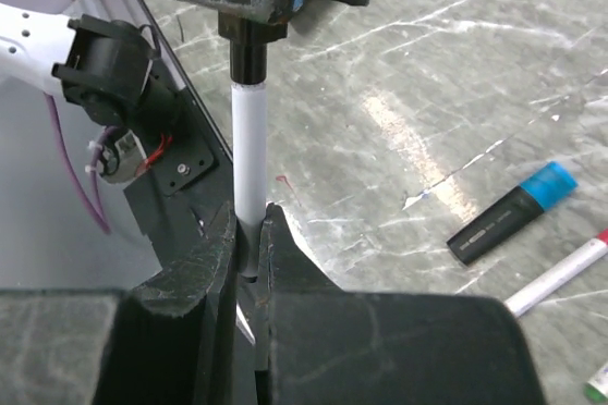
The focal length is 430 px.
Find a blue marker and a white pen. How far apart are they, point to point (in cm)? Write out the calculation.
Blue marker: pixel (532, 198), depth ≈ 32.8 cm
White pen: pixel (578, 264), depth ≈ 31.1 cm
Offset across the image ≈ 5.2 cm
Depth offset = 32.8 - 31.1 = 1.7 cm
Distance = sqrt(offset across the image^2 + depth offset^2) = sqrt(5.2^2 + 1.7^2) = 5.5 cm
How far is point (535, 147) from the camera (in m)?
0.354
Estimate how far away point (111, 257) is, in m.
0.473
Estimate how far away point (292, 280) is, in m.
0.082
